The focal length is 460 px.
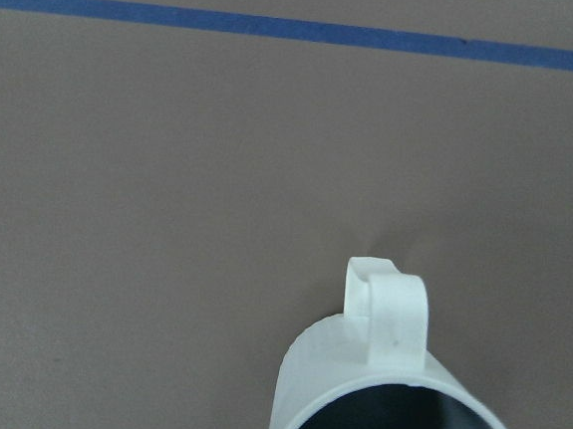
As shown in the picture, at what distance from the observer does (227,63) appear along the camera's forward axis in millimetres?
234

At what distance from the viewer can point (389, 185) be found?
0.758 ft

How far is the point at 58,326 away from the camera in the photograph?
0.783ft

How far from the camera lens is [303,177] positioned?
9.16 inches

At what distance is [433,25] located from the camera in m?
0.23

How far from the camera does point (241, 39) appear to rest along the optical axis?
233 millimetres

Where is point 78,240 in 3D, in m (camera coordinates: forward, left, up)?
(0.238, 0.108, -0.013)

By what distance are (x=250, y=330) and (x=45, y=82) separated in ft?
0.55

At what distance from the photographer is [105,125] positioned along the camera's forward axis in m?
0.24

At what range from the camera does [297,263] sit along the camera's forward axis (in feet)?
0.77

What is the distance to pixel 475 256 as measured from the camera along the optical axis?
23.0cm

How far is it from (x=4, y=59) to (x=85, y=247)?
0.11 m

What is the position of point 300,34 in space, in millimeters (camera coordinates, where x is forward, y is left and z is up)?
(232, -7, 90)

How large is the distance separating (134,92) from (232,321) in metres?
0.13

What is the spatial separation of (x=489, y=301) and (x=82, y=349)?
0.21 meters

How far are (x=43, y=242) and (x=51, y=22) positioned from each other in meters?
0.11

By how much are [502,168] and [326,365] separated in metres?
0.13

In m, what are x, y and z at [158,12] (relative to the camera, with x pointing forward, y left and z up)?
(0.235, 0.065, 0.103)
